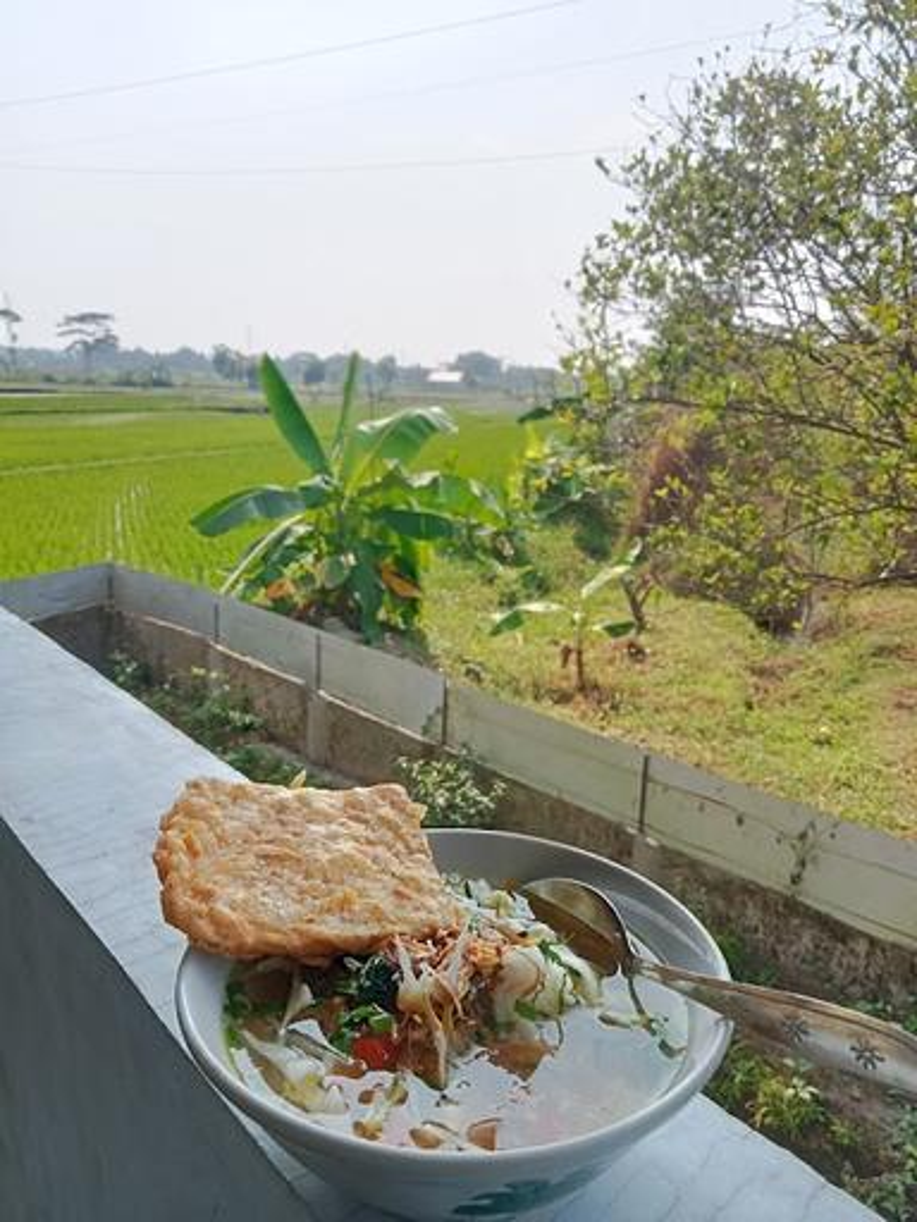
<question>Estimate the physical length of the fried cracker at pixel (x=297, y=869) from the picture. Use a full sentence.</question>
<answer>The actual length of the fried cracker at pixel (x=297, y=869) is close to 9.6 centimeters.</answer>
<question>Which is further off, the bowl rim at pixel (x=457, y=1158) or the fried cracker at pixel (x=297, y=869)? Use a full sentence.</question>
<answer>Measured from the camera, the farther of the bowl rim at pixel (x=457, y=1158) and the fried cracker at pixel (x=297, y=869) is the fried cracker.</answer>
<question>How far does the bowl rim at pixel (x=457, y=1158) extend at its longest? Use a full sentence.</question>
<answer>End to end, the bowl rim at pixel (x=457, y=1158) spans about 15.0 centimeters.</answer>
